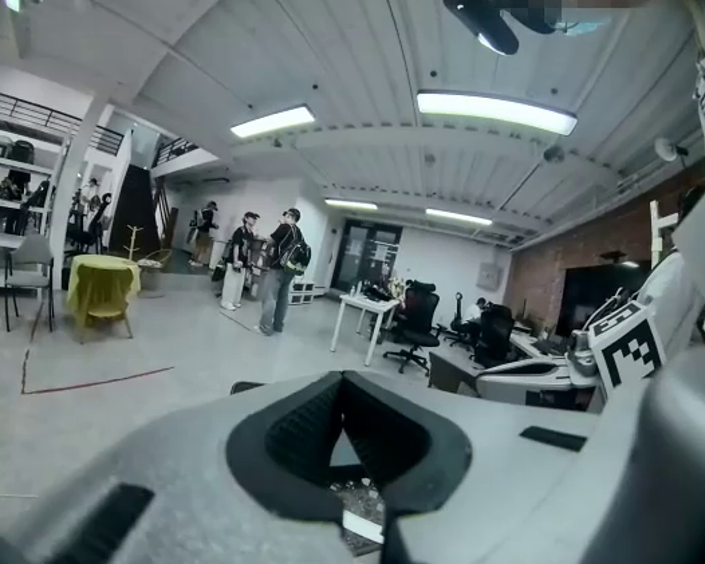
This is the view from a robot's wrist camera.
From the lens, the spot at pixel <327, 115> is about 204.4 centimeters away.
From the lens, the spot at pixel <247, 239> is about 293.9 centimeters away.
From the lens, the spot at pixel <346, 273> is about 516.6 centimeters away.
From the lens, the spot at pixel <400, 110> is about 176.3 centimeters away.
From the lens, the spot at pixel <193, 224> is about 396.4 centimeters away.
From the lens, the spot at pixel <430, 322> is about 278.9 centimeters away.
